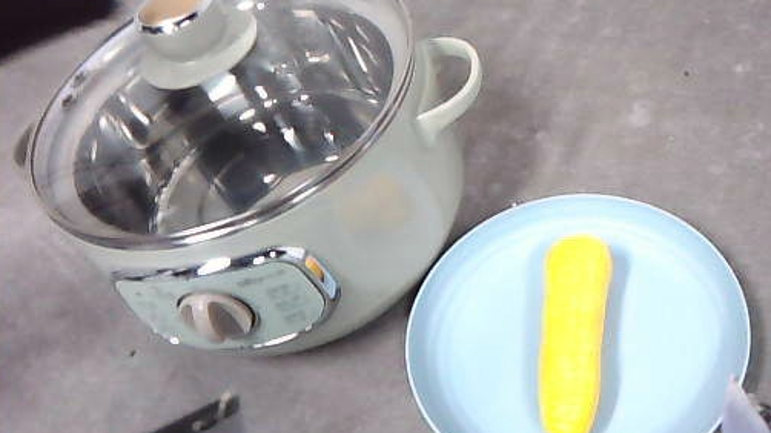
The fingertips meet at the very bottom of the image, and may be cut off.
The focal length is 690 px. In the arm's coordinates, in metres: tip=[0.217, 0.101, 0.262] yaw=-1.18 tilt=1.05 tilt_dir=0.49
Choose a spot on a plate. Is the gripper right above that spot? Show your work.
Plate: at (678, 298)
Spot straight below the gripper: below the picture
Offset right in the picture: about 0.079 m
Offset up in the picture: about 0.191 m
Picture right, in the arm's axes = (cos(yaw), sin(yaw)) = (cos(-1.18), sin(-1.18)) = (0.381, -0.925)
Picture up, in the arm's axes = (-sin(yaw), cos(yaw)) = (0.925, 0.381)
Move = offset right * picture right + offset up * picture up = 0.079 * (0.381, -0.925) + 0.191 * (0.925, 0.381) = (0.207, 0.000) m
New position = tip + move = (0.217, 0.101) + (0.207, 0.000) = (0.424, 0.101) m
Distance to move = sqrt(0.207^2 + 0.000^2) = 0.207 m
Lined up (within 0.02 m)? 0.207 >= 0.02, so no
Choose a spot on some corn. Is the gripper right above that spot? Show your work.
Corn: at (575, 337)
Spot straight below the gripper: below the picture
Offset right in the picture: about 0.015 m
Offset up in the picture: about 0.150 m
Picture right, in the arm's axes = (cos(yaw), sin(yaw)) = (cos(-1.18), sin(-1.18)) = (0.381, -0.925)
Picture up, in the arm's axes = (-sin(yaw), cos(yaw)) = (0.925, 0.381)
Move = offset right * picture right + offset up * picture up = 0.015 * (0.381, -0.925) + 0.150 * (0.925, 0.381) = (0.144, 0.043) m
New position = tip + move = (0.217, 0.101) + (0.144, 0.043) = (0.361, 0.144) m
Distance to move = sqrt(0.144^2 + 0.043^2) = 0.150 m
Lined up (within 0.02 m)? 0.150 >= 0.02, so no
